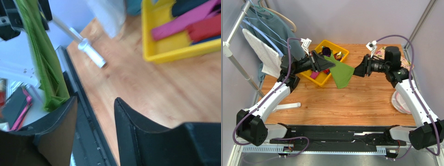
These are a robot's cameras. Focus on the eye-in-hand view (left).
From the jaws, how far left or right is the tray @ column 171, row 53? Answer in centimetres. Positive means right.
+19.7
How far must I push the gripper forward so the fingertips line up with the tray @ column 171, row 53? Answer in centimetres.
22.0
